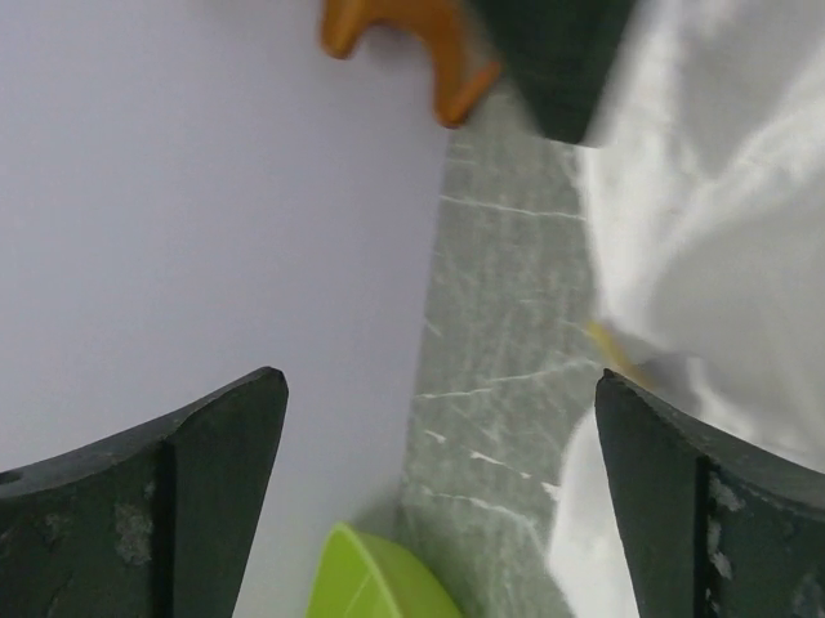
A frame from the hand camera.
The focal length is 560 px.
Question: Where does the fabric at (794, 168) sit, left or right, with respect to the gripper?
A) right
B) left
Answer: A

